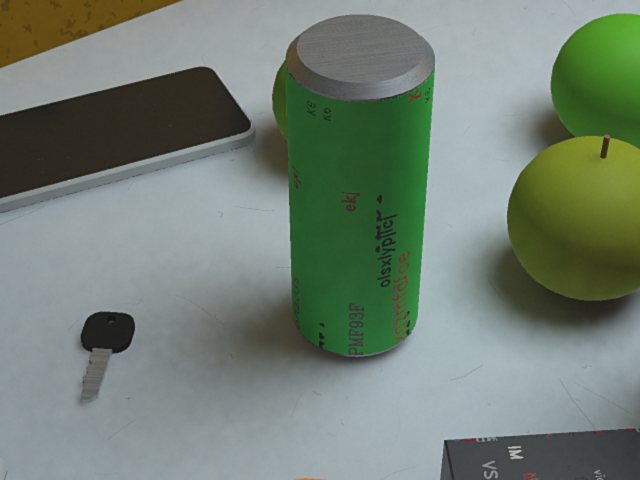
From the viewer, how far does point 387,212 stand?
43.6cm

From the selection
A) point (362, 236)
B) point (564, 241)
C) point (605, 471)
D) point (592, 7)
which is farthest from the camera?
point (592, 7)

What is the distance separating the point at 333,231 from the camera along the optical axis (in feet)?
1.450

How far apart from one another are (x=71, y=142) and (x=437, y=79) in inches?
7.80

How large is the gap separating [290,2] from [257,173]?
0.165 meters

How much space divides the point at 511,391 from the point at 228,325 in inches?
4.77

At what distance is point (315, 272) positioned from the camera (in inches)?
18.15

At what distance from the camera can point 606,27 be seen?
559mm

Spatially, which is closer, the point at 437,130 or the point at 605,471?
the point at 605,471

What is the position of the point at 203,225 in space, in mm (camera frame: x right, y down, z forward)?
(-54, -7, 553)

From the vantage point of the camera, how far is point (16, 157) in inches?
22.79

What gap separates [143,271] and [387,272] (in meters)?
0.127

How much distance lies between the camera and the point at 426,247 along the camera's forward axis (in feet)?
1.773

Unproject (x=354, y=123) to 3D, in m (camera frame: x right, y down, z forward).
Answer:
(0.012, -0.040, 0.408)

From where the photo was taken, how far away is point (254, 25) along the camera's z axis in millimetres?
686

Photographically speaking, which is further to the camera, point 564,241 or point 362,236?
point 564,241

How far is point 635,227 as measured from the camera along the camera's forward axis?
47.1 centimetres
